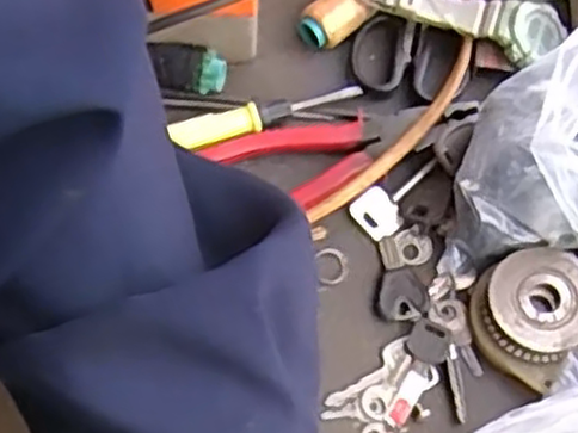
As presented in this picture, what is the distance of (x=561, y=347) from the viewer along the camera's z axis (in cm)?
44.3

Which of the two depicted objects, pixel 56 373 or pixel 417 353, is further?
pixel 417 353

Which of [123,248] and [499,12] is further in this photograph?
[499,12]

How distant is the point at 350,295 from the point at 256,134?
0.341 ft

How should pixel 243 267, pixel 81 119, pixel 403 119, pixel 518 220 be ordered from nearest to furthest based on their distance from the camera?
1. pixel 81 119
2. pixel 243 267
3. pixel 518 220
4. pixel 403 119

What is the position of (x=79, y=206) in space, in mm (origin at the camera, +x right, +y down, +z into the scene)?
(-58, -3, 246)

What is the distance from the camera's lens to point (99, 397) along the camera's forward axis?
0.801 feet

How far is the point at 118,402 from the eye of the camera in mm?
243

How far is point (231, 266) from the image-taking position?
253 millimetres

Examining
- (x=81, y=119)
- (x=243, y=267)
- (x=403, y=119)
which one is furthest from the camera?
(x=403, y=119)

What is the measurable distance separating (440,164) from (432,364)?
0.110 meters

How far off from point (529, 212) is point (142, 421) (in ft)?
0.866

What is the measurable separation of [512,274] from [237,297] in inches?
9.56

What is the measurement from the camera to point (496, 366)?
0.459 metres

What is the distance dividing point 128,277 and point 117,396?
0.033 meters

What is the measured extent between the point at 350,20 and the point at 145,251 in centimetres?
29.8

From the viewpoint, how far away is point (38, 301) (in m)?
0.247

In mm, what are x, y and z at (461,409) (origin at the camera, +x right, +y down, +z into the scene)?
(88, 99, 452)

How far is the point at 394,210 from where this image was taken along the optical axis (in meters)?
0.496

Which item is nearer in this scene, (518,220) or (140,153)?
(140,153)

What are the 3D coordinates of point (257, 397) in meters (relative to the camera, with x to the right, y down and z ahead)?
(-0.009, 0.052, 0.256)

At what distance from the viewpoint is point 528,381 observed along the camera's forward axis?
0.451m

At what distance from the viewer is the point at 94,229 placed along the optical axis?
0.816 ft
